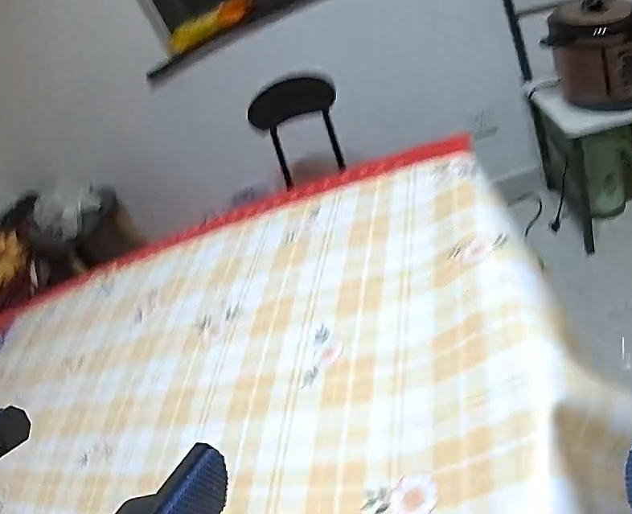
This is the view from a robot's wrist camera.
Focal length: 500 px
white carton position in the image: not in the image
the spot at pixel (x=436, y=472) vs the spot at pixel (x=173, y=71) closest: the spot at pixel (x=436, y=472)
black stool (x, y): (x=297, y=96)
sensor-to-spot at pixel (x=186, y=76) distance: 143 cm
